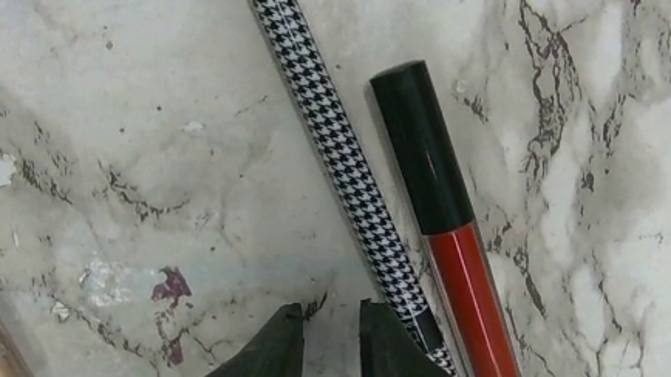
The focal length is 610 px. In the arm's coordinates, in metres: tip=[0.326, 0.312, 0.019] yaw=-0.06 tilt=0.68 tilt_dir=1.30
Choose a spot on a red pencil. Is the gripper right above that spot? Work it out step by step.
Red pencil: at (402, 88)
Going straight down, the gripper lands at: (334, 311)
Gap right in the image ~ 0.016 m
Gap up in the image ~ 0.054 m
Image right, in the arm's axes = (cos(yaw), sin(yaw)) = (cos(-0.06), sin(-0.06)) = (0.998, -0.060)
Image up, in the arm's axes = (-sin(yaw), cos(yaw)) = (0.060, 0.998)
Move = gap right * image right + gap up * image up = 0.016 * (0.998, -0.060) + 0.054 * (0.060, 0.998) = (0.019, 0.053) m
Goal = tip + move = (0.326, 0.312) + (0.019, 0.053) = (0.345, 0.365) m
Length of the move = sqrt(0.019**2 + 0.053**2) = 0.056 m
Lined up (within 0.02 m)? 0.056 >= 0.02, so no
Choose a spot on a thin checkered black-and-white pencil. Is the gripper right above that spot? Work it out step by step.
Thin checkered black-and-white pencil: at (274, 3)
Going straight down, the gripper lands at: (334, 311)
Gap right in the image ~ -0.011 m
Gap up in the image ~ 0.072 m
Image right, in the arm's axes = (cos(yaw), sin(yaw)) = (cos(-0.06), sin(-0.06)) = (0.998, -0.060)
Image up, in the arm's axes = (-sin(yaw), cos(yaw)) = (0.060, 0.998)
Move = gap right * image right + gap up * image up = -0.011 * (0.998, -0.060) + 0.072 * (0.060, 0.998) = (-0.007, 0.073) m
Goal = tip + move = (0.326, 0.312) + (-0.007, 0.073) = (0.319, 0.385) m
Length of the move = sqrt((-0.007)**2 + 0.073**2) = 0.073 m
Lined up (within 0.02 m)? 0.073 >= 0.02, so no
